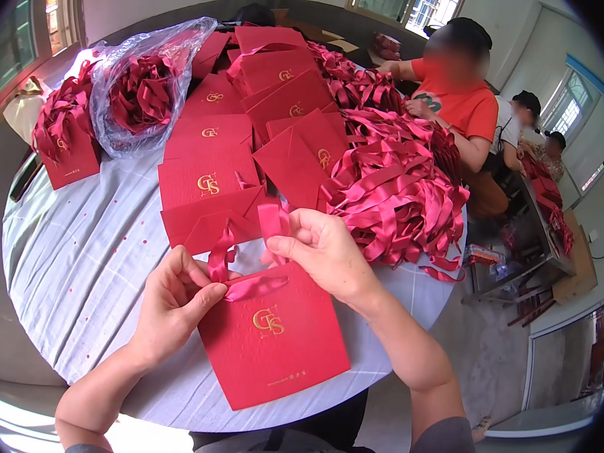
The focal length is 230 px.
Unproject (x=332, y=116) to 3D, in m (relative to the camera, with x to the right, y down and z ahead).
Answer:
(0.052, -0.185, 0.358)

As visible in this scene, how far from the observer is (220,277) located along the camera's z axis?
8.32 inches

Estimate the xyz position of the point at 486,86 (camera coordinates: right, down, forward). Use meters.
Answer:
(0.658, -0.494, 0.510)

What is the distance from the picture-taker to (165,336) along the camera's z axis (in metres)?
0.152

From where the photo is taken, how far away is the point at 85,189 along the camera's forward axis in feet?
0.945

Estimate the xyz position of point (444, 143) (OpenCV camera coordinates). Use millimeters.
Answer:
(316, -184, 422)

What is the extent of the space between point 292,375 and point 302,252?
132 mm

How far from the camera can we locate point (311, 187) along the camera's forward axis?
1.060ft

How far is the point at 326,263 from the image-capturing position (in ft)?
0.661

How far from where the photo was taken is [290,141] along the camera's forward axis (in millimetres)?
304

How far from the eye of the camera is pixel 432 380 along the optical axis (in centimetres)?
21.3

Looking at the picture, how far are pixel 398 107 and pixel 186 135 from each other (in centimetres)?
45.9

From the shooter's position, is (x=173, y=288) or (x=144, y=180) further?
(x=144, y=180)

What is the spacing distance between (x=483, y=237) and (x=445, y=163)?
1.714 meters

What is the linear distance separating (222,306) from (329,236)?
123 mm

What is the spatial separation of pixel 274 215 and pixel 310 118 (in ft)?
0.612

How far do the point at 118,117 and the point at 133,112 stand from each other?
0.044 meters

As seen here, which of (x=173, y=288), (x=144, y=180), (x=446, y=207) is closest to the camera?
(x=173, y=288)

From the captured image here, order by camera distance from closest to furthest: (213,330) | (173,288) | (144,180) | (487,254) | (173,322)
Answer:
(173,322) < (173,288) < (213,330) < (144,180) < (487,254)

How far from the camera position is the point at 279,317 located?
220 mm

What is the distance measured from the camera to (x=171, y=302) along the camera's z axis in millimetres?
173

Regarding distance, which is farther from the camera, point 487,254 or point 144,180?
point 487,254

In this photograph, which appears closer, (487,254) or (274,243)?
(274,243)
